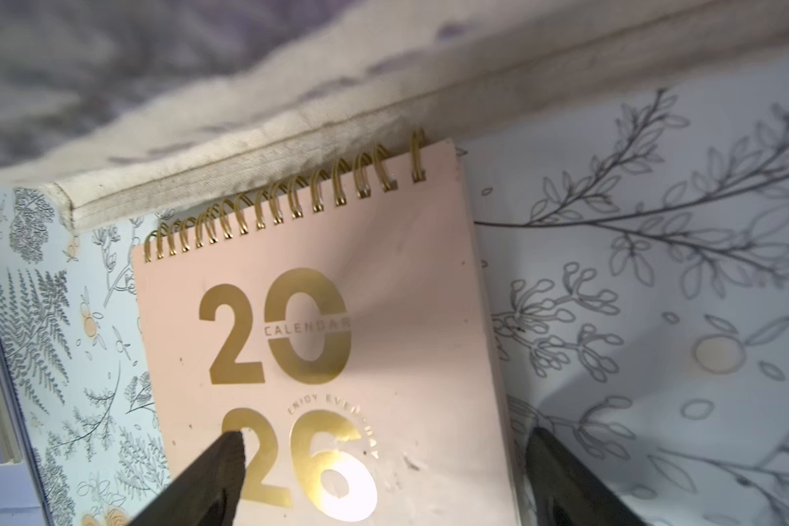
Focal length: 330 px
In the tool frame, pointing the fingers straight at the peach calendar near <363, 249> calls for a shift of 0.6 centimetres left and 4.6 centimetres up.
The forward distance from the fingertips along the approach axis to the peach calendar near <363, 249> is 2.8 centimetres.
